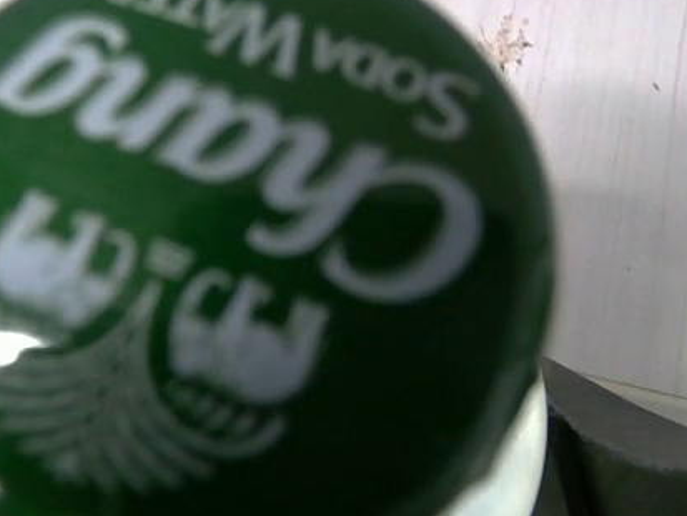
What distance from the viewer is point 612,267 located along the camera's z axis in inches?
6.77

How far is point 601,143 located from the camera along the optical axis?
0.180 metres

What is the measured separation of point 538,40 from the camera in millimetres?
190

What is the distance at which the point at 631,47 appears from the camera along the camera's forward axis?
0.614 feet

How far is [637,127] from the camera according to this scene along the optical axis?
181 millimetres

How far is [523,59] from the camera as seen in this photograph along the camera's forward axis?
188mm

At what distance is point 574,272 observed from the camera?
6.78 inches

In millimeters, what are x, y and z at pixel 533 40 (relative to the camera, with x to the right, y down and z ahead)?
(56, -64, 190)

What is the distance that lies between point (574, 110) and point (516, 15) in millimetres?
35

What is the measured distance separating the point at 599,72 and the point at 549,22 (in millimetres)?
21

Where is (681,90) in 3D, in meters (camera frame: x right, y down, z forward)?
(0.095, -0.047, 0.183)

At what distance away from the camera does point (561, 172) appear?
0.588ft

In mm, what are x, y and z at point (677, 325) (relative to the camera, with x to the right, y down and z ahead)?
(85, 17, 168)

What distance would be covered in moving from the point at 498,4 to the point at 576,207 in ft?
0.219

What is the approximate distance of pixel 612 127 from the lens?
0.181m
